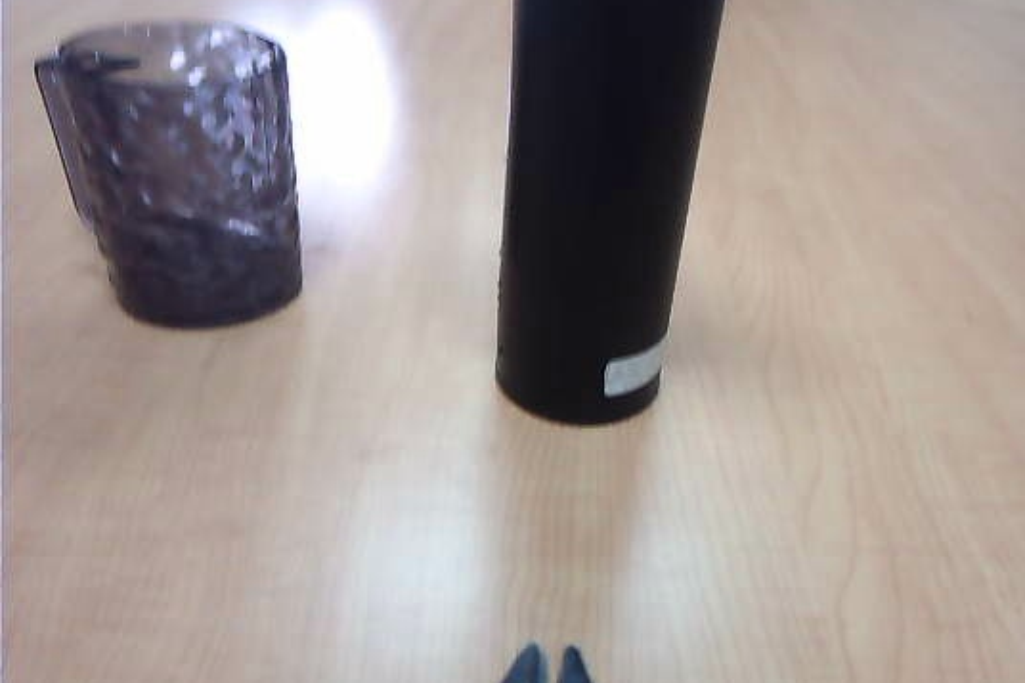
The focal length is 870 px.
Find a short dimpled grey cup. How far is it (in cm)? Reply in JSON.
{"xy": [188, 176], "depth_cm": 30.6}
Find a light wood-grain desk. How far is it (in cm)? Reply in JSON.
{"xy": [918, 444], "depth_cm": 32.9}
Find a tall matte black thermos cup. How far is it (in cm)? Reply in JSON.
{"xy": [612, 155], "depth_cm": 26.0}
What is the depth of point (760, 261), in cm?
43.9
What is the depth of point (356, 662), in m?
0.229
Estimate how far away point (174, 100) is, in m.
0.290
